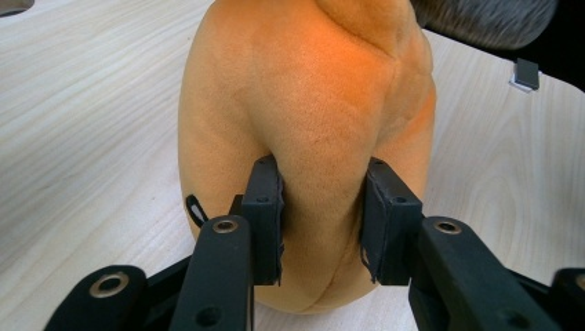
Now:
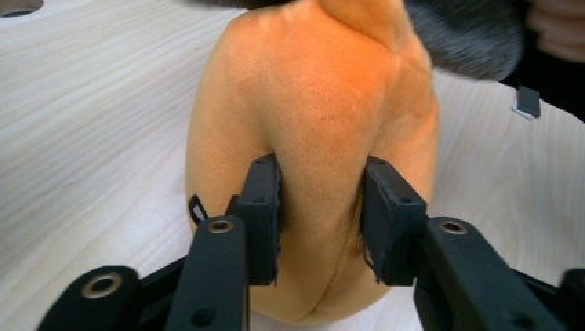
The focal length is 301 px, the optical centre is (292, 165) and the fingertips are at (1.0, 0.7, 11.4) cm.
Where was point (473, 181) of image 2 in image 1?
[470, 156]
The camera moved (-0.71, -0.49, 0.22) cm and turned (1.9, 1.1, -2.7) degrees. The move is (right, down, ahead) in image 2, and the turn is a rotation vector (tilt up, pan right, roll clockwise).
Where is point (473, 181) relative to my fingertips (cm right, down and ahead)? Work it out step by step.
Same point in image 1: (470, 156)
Lens distortion: small
Without the rotation = (470, 156) rotated by (-1.9, -1.1, 2.7) degrees = (462, 174)
Disparity in x = 462 - 473 = -11 px
Pixels from centre = 462 - 292 = 170 px
Depth = (focal length * move right - pixels from centre * move ahead) / disparity = (301 * (-0.71) - 170 * 0.22) / (-11) = (-213.71 - 37.4) / (-11) = -251.11 / (-11) = 22.8 cm
Right of the camera ≈ 13.9 cm
Down from the camera ≈ 1.2 cm
From the fingertips = (right, down, depth) - fingertips = (13.9, 1.2, 22.8) - (1.0, 0.7, 11.4) = (12.9, 0.5, 11.4) cm
Between the fingers? no
